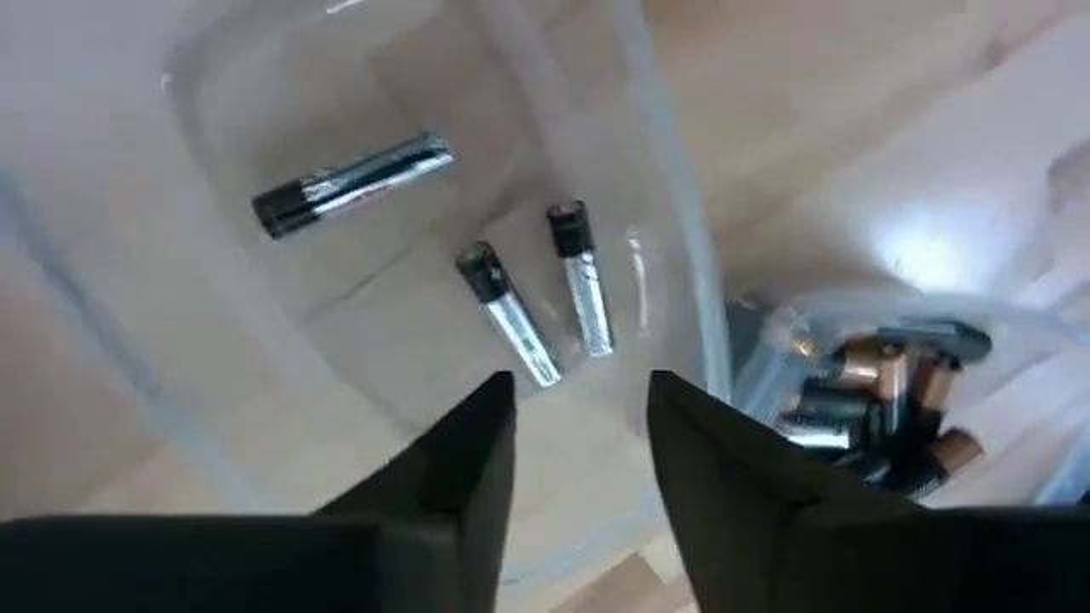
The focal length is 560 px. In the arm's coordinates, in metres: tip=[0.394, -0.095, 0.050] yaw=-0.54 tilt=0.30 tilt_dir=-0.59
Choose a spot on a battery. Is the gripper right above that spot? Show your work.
Battery: at (479, 264)
Spot straight below the gripper: (520, 305)
Offset right in the image ≈ -0.012 m
Offset up in the image ≈ 0.014 m
Image right, in the arm's axes = (cos(yaw), sin(yaw)) = (cos(-0.54), sin(-0.54)) = (0.858, -0.514)
Image up, in the arm's axes = (-sin(yaw), cos(yaw)) = (0.514, 0.858)
Move = offset right * image right + offset up * image up = -0.012 * (0.858, -0.514) + 0.014 * (0.514, 0.858) = (-0.003, 0.018) m
Goal = tip + move = (0.394, -0.095) + (-0.003, 0.018) = (0.391, -0.077) m
Distance to move = sqrt((-0.003)^2 + 0.018^2) = 0.018 m
Lined up (within 0.02 m)? 0.018 < 0.02, so yes
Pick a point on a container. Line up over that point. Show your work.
Container: at (1015, 402)
Spot straight below the gripper: (520, 305)
Offset right in the image ≈ 0.246 m
Offset up in the image ≈ -0.078 m
Image right, in the arm's axes = (cos(yaw), sin(yaw)) = (cos(-0.54), sin(-0.54)) = (0.858, -0.514)
Image up, in the arm's axes = (-sin(yaw), cos(yaw)) = (0.514, 0.858)
Move = offset right * image right + offset up * image up = 0.246 * (0.858, -0.514) + (-0.078) * (0.514, 0.858) = (0.171, -0.193) m
Goal = tip + move = (0.394, -0.095) + (0.171, -0.193) = (0.565, -0.288) m
Distance to move = sqrt(0.171^2 + (-0.193)^2) = 0.258 m
Already lined up (within 0.02 m)? 0.258 >= 0.02, so no
